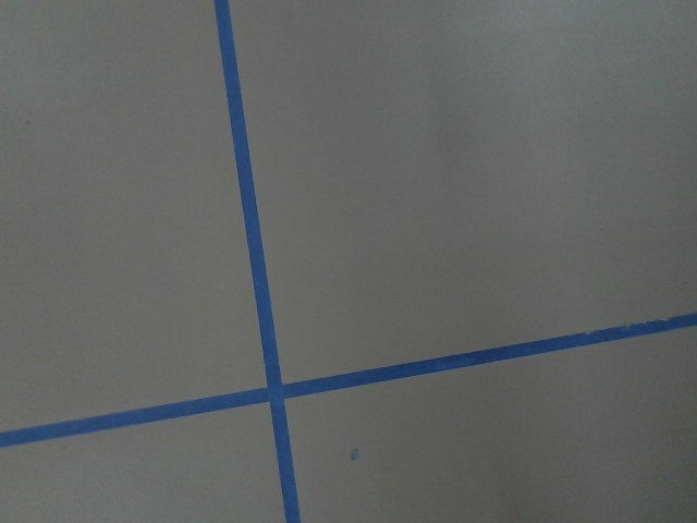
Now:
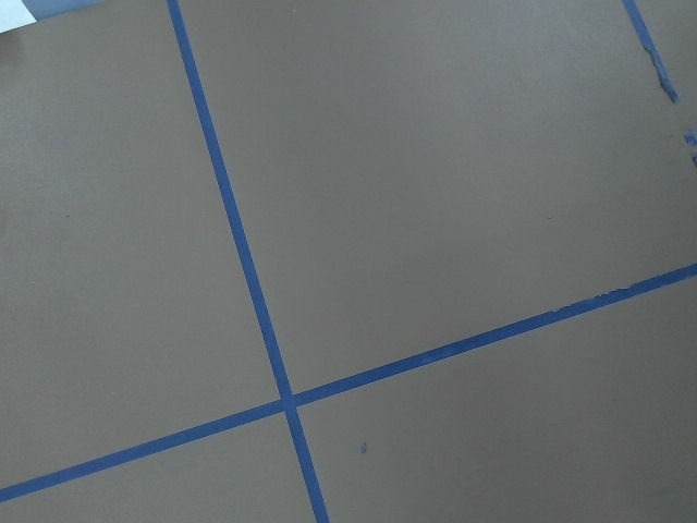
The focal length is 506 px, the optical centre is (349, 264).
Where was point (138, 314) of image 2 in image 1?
[107, 261]
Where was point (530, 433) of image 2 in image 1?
[537, 460]
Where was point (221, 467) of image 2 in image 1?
[186, 456]
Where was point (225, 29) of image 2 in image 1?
out of view
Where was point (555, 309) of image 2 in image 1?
[588, 332]
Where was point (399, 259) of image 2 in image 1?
[429, 247]
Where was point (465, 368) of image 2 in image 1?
[481, 382]
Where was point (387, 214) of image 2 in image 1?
[424, 191]
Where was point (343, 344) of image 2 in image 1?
[350, 335]
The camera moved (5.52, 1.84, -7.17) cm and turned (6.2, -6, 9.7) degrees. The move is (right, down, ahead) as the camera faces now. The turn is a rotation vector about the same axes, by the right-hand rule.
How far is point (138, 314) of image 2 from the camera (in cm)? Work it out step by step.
Match in image 1: (107, 261)
Lens distortion: small
Corrected for the turn = (107, 261) rotated by (-6.2, 6, -9.7) degrees = (174, 350)
Disparity in x = 174 - 138 = 36 px
Pixels from centre = 174 - 349 = -175 px
Depth = (focal length × move right - pixels from centre × move ahead) / disparity = (506 × 5.52 - (-175) × (-7.17)) / 36 = (2793.12 - 1254.75) / 36 = 1538.37 / 36 = 42.7 cm
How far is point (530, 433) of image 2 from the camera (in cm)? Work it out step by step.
Match in image 1: (537, 460)
Lens distortion: small
Corrected for the turn = (537, 460) rotated by (-6.2, 6, -9.7) degrees = (650, 494)
Disparity in x = 650 - 530 = 120 px
Pixels from centre = 650 - 349 = 301 px
Depth = (focal length × move right - pixels from centre × move ahead) / disparity = (506 × 5.52 - 301 × (-7.17)) / 120 = (2793.12 - (-2158.17)) / 120 = 4951.29 / 120 = 41.3 cm
